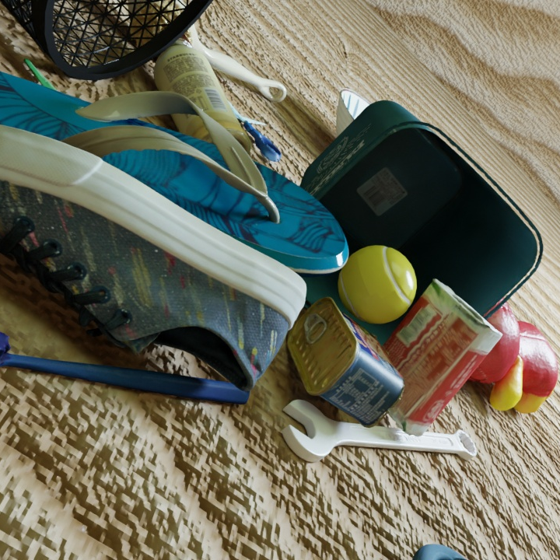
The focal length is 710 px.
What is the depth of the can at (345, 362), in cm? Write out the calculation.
Edges: (295, 323), (389, 409)
Actual size ≈ 9.9 cm
Size in the image = √((389 − 295)² + (409 − 323)²) = 127 px
Depth = focal length × actual size / size in the image = 710 × 9.9 / 127 = 55.3 cm
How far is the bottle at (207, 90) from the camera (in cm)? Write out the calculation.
Edges: (188, 42), (247, 151)
Actual size ≈ 11.8 cm
Size in the image = √((247 − 188)² + (151 − 42)²) = 124 px
Depth = focal length × actual size / size in the image = 710 × 11.8 / 124 = 67.6 cm
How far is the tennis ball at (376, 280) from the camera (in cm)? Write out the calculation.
Edges: (337, 284), (416, 284)
Actual size ≈ 6.6 cm
Size in the image = 416 − 337 = 79 px
Depth = focal length × actual size / size in the image = 710 × 6.6 / 79 = 59.3 cm
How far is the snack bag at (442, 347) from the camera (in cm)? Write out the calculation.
Edges: (474, 308), (389, 416)
Actual size ≈ 11.6 cm
Size in the image = √((474 − 389)² + (416 − 308)²) = 137 px
Depth = focal length × actual size / size in the image = 710 × 11.6 / 137 = 60.1 cm
